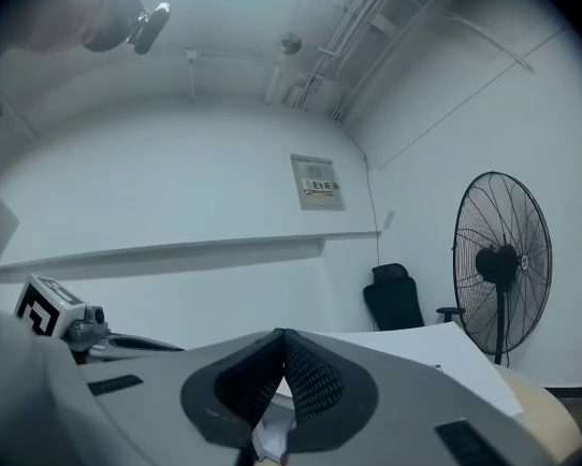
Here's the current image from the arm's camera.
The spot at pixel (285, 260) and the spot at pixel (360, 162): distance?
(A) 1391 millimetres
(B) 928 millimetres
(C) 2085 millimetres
A
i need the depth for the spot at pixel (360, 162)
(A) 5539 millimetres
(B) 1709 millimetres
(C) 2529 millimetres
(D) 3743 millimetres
B
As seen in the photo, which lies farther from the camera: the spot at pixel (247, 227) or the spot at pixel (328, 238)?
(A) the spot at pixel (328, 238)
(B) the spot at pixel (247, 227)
A
